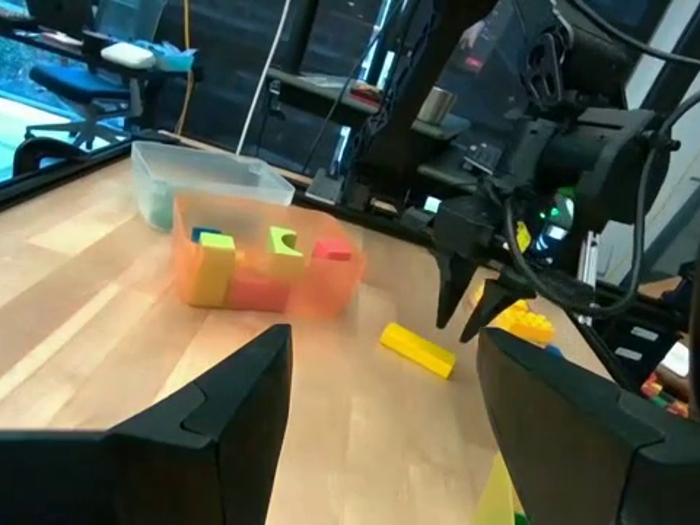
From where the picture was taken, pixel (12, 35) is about 71.4 inches away.
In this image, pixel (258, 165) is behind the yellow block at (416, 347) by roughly 9.3 inches.
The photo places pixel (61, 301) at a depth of 15.0 inches.
